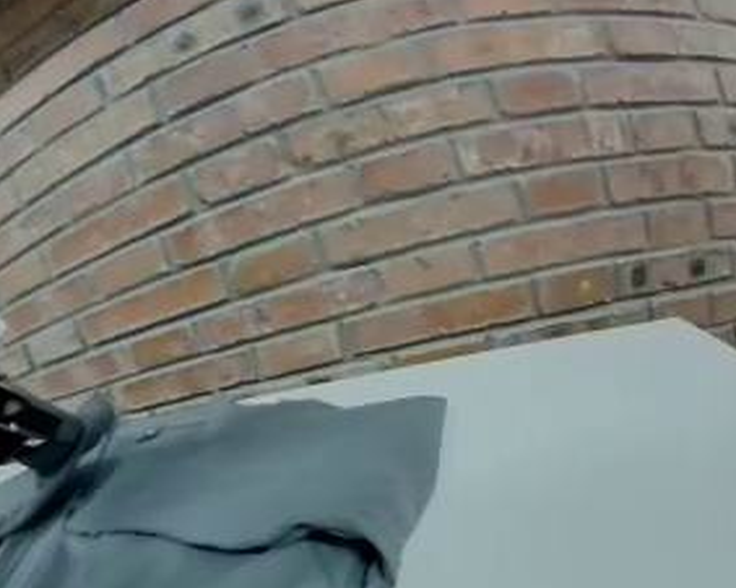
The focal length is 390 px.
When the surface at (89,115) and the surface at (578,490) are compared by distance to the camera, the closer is the surface at (578,490).
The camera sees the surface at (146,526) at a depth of 8 in.
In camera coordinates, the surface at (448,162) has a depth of 20 in.
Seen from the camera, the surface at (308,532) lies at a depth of 8 in.
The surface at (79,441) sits 10 in from the camera.
